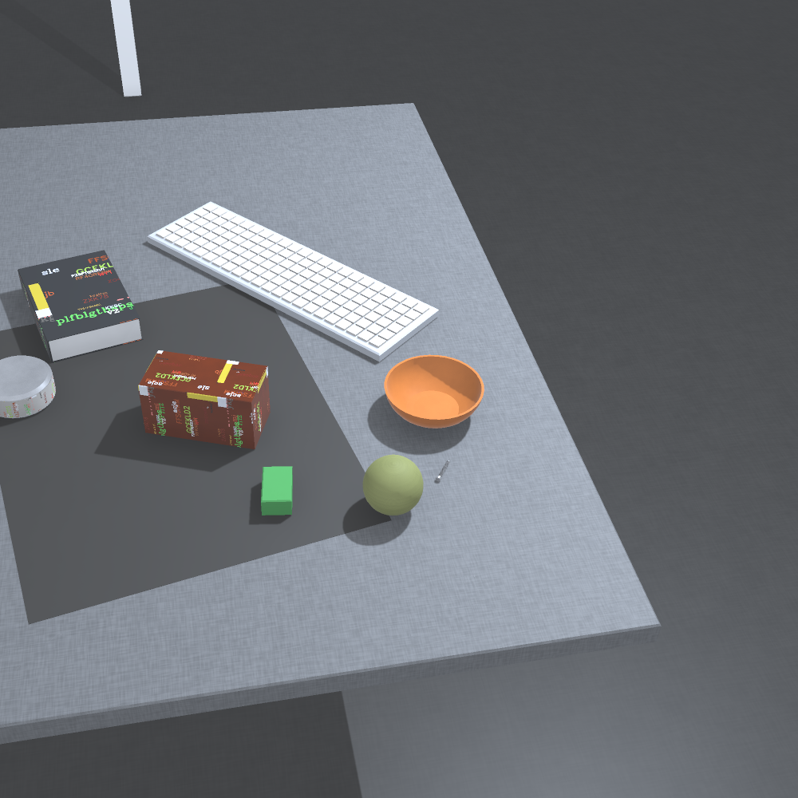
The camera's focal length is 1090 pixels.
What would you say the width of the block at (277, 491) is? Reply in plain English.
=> About 0.03 meters, judging by the image.
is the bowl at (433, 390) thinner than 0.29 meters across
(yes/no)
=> Yes.
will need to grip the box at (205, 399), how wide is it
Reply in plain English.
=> roughly 0.10 meters
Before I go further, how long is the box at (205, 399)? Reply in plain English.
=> I'd say 0.15 meters.
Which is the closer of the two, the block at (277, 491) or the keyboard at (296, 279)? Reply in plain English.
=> That's the block.
